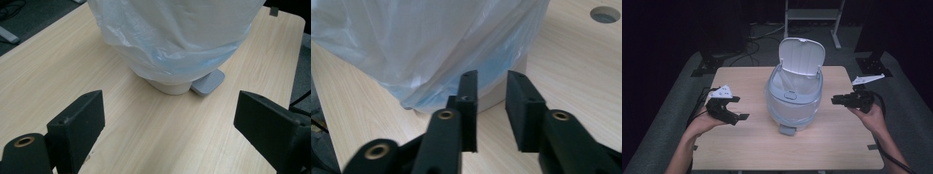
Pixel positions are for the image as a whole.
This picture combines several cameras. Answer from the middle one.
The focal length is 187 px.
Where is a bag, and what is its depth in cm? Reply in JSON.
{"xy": [421, 33], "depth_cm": 12.1}
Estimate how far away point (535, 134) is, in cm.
7.9
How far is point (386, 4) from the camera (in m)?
0.10
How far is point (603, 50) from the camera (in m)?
0.31
